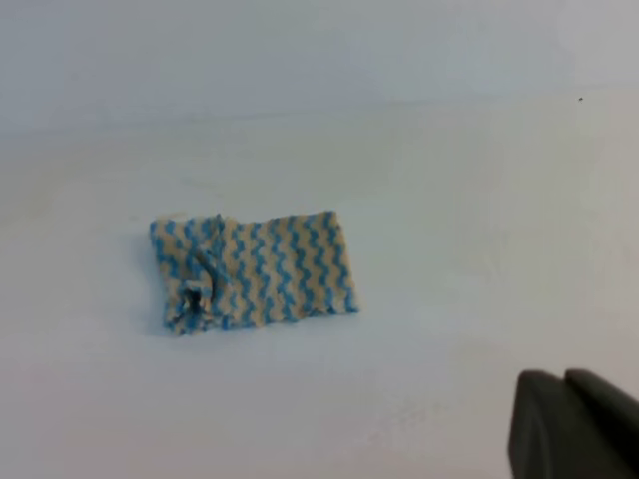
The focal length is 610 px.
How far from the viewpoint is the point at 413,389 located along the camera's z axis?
0.330 metres

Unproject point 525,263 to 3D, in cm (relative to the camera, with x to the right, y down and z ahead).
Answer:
(14.4, 0.4, 40.4)

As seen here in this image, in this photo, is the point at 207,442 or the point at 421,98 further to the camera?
the point at 421,98

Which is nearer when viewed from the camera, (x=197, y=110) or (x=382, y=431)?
(x=382, y=431)

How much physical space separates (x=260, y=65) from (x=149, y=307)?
288 mm

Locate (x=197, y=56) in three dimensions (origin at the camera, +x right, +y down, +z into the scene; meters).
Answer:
(-0.103, -0.186, 0.565)

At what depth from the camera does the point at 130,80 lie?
58.2 cm

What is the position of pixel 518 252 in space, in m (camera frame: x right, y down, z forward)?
(0.142, -0.003, 0.412)

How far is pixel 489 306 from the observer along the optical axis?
0.375 meters

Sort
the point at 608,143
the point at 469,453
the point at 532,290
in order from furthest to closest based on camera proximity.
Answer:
the point at 608,143
the point at 532,290
the point at 469,453

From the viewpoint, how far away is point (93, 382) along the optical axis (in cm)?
33.9

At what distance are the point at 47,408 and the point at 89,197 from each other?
0.201 metres

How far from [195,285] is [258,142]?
0.698ft

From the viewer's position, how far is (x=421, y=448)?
303 millimetres

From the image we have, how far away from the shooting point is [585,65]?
57.2 centimetres

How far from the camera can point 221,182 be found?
490 mm

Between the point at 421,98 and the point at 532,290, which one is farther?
the point at 421,98

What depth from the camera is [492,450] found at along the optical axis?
0.987 ft

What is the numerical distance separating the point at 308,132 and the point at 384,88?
94 millimetres

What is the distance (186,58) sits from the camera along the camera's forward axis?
56.6 cm

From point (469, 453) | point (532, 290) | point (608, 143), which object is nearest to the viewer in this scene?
point (469, 453)

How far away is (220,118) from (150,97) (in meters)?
0.074

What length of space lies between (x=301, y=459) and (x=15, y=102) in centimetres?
45.9
